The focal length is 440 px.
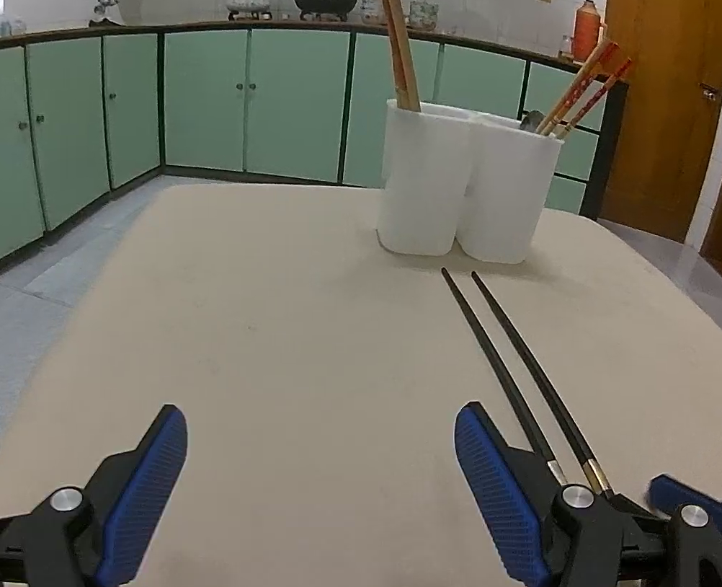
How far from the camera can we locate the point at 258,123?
6.079 ft

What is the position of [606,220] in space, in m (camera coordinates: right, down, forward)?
(1.437, -0.417, 2.268)

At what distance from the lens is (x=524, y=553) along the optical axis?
0.070 meters

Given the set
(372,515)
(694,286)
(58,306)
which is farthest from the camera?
(694,286)

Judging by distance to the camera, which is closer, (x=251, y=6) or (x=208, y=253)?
(x=208, y=253)

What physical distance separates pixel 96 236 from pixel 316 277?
4.686 ft

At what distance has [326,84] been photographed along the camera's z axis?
1719 mm

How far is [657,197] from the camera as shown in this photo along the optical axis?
2.147 meters

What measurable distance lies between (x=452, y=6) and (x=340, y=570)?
7.811 feet

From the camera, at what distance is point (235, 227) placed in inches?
15.05

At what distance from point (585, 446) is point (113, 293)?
0.311 m

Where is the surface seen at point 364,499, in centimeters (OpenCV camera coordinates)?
(0.3, 8.7, 17.3)

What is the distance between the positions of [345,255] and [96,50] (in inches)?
65.08

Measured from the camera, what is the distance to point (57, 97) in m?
1.162

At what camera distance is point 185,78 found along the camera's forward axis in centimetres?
177.8

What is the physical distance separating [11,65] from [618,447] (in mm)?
1607

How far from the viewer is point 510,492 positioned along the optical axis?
0.082 metres

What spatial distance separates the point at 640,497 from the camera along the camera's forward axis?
0.177 metres

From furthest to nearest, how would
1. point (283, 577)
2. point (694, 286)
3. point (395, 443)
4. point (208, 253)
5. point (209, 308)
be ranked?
point (694, 286) → point (208, 253) → point (209, 308) → point (395, 443) → point (283, 577)

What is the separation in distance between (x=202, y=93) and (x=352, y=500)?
2055 millimetres

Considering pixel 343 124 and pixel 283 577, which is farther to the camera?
pixel 343 124

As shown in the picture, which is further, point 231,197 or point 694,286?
point 694,286

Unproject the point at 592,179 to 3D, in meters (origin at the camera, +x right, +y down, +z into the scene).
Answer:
(1.022, -0.491, 1.700)
